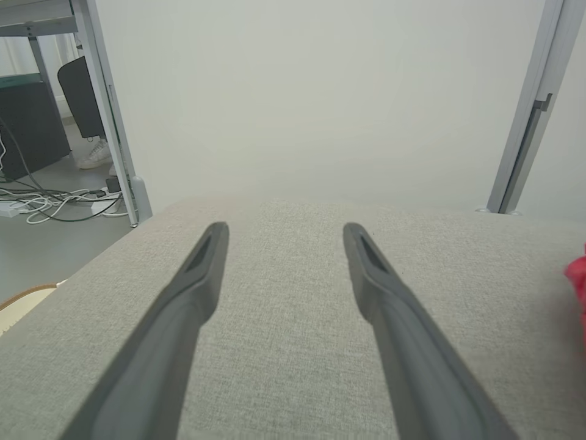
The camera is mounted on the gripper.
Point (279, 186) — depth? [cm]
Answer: 84.7cm
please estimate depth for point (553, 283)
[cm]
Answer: 28.5cm
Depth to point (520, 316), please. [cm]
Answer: 25.2cm
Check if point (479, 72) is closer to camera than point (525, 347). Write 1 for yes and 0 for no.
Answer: 0
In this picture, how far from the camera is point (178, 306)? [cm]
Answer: 7.2cm
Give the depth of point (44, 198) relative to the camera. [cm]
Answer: 143.9cm
